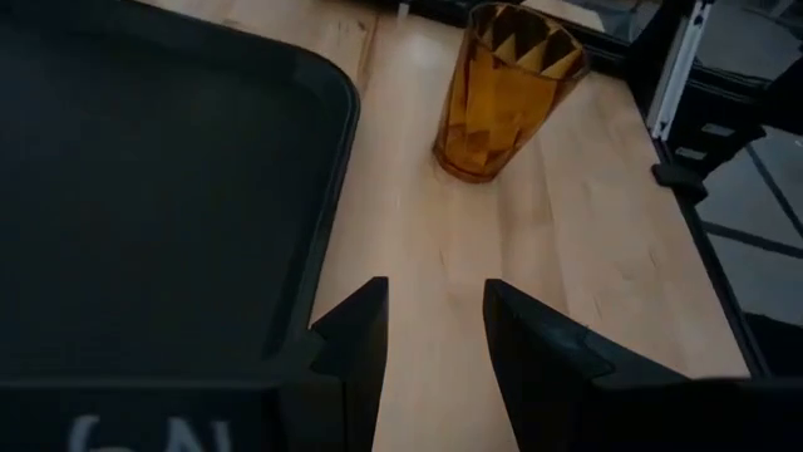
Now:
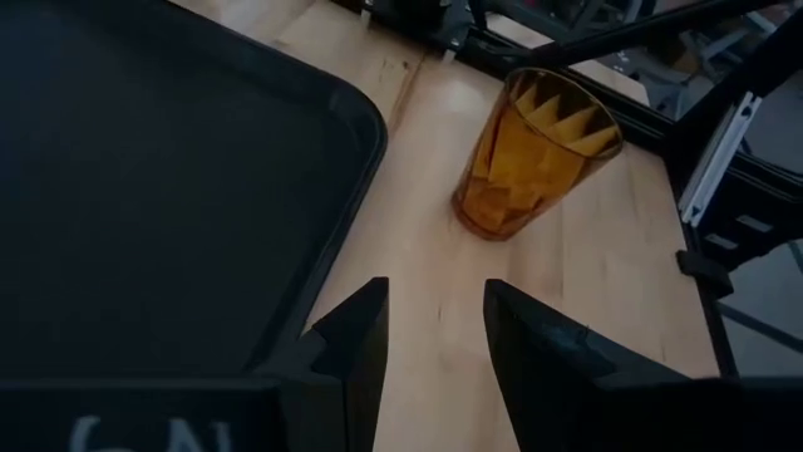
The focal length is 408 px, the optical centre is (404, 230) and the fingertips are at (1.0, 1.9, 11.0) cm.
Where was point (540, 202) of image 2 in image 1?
[519, 136]
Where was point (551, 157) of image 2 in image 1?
[523, 88]
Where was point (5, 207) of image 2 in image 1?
out of view
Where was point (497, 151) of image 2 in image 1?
[471, 93]
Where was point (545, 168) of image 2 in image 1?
[519, 101]
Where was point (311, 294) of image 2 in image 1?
[315, 264]
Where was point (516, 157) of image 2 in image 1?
[490, 96]
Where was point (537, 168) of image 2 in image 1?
[512, 102]
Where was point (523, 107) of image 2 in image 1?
[489, 44]
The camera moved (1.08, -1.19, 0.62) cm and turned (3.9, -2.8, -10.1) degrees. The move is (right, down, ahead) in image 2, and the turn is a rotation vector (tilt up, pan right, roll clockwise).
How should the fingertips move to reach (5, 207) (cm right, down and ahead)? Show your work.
In image 1: out of view, so can't triangulate
Depth by eye: about 22.5 cm
Right of the camera: about -22.3 cm
Down from the camera: about -1.3 cm
From the fingertips = (right, down, depth) - fingertips = (-22.3, -1.3, 22.5) - (1.0, 1.9, 11.0) = (-23.3, -3.2, 11.5) cm
Between the fingers? no
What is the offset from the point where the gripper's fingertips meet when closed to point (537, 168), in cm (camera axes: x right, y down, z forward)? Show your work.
In image 1: (512, 102)
Lens distortion: small, but the parallax is too slight for a reliable depth
Depth by eye: about 26.7 cm
Right of the camera = (x - centre x) * depth / focal length = (537 - 404) * 26.7 / 408 = 8.7 cm
Down from the camera = (y - centre y) * depth / focal length = (168 - 230) * 26.7 / 408 = -4.1 cm
From the fingertips = (right, down, depth) - fingertips = (8.7, -4.1, 26.7) - (1.0, 1.9, 11.0) = (7.7, -6.0, 15.7) cm
Between the fingers? no
